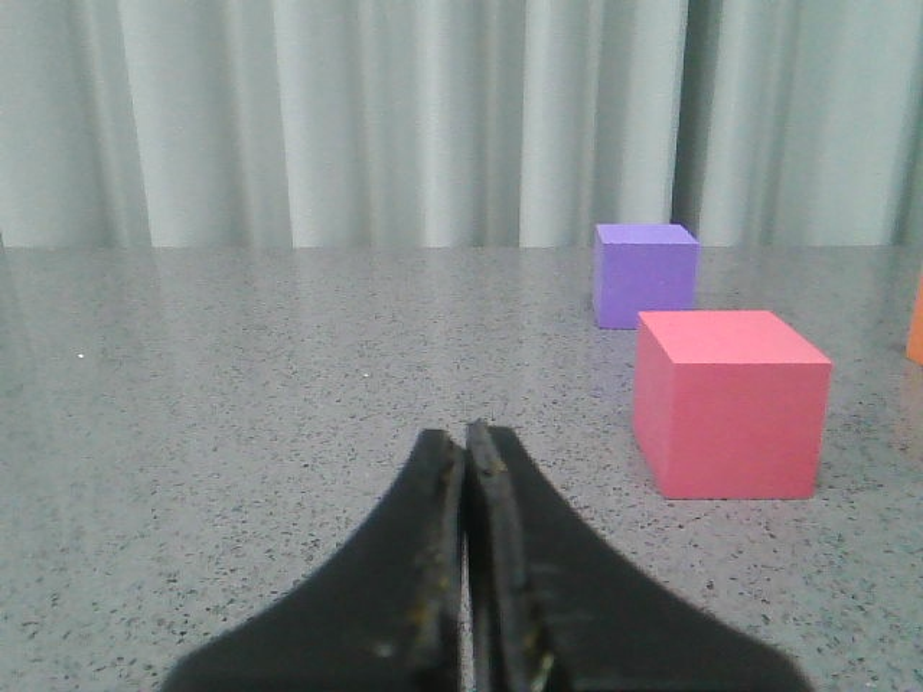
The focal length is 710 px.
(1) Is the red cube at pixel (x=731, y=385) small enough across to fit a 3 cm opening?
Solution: no
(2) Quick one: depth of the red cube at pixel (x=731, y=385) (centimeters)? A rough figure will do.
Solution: 28 cm.
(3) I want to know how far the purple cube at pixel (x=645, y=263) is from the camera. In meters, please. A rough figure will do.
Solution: Around 0.46 m.
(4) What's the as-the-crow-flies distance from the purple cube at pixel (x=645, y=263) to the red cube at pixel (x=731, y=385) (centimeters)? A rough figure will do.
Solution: About 20 cm, straight-line.
